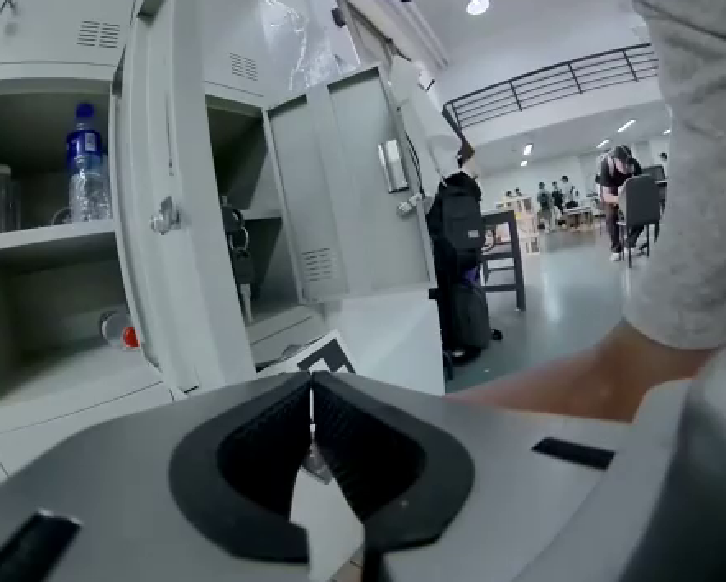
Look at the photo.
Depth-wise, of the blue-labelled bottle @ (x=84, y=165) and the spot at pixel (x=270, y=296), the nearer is the blue-labelled bottle @ (x=84, y=165).
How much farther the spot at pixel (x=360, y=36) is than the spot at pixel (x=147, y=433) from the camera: 2.502 m.
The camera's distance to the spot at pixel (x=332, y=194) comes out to 0.424 m.
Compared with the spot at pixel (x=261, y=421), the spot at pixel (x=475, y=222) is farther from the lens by 1.124 m.
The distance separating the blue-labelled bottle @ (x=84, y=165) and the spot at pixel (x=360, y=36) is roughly 4.246 m.
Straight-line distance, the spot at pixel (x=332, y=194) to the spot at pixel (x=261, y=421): 0.413 m.
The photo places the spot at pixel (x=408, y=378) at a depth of 0.716 m.
